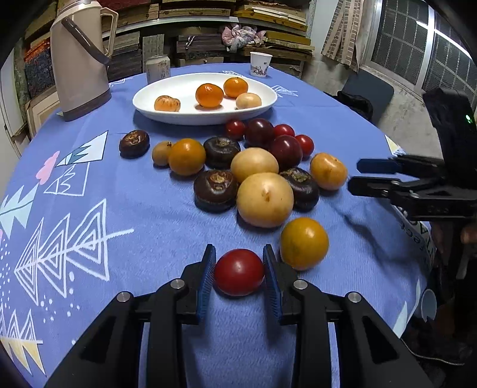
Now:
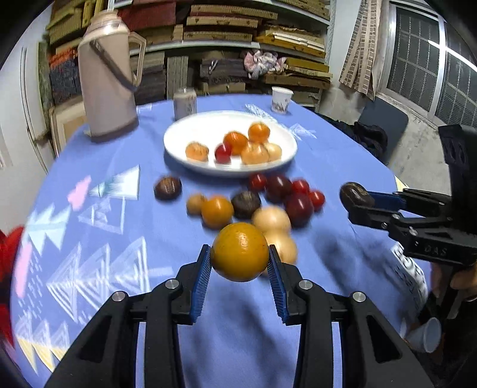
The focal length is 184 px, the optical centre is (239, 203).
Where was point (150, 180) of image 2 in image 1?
[117, 141]
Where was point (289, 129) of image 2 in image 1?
[268, 86]
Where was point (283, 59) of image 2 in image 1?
[263, 32]
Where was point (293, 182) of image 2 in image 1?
[275, 126]
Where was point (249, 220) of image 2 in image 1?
[227, 168]
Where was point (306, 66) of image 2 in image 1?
[286, 39]
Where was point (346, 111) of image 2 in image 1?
[329, 83]
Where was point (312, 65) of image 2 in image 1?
[293, 38]
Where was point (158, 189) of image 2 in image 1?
[122, 144]
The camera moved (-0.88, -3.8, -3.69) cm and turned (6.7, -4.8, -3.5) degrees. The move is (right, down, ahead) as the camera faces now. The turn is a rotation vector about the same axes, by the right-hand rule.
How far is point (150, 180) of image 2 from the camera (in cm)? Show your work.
Same point in image 1: (117, 141)
Lens distortion: too large to triangulate
Estimated depth: about 27.7 cm
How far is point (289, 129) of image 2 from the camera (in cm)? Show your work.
Same point in image 1: (268, 86)
Lens distortion: too large to triangulate
Estimated depth: about 47.0 cm
